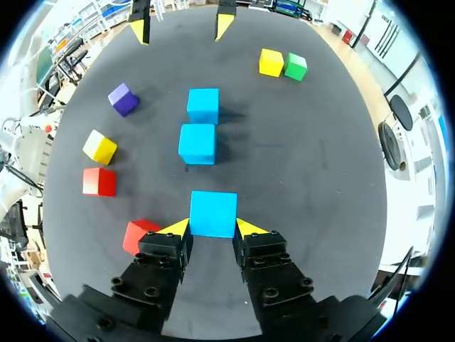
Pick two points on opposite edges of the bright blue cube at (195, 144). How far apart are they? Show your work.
Real span ≈ 3.1 cm
Opposite edges: (179, 144), (215, 144)
Span in the image = 215 − 179 = 36 px
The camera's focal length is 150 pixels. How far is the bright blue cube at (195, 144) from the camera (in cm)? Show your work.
Depth = focal length × real span / span in the image = 150 × 3.1 / 36 = 12.9 cm
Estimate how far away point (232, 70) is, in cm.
18.7
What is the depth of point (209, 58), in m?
0.20
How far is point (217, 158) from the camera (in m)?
0.15
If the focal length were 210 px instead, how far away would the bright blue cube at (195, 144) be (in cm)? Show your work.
Depth = focal length × real span / span in the image = 210 × 3.1 / 36 = 18.1 cm
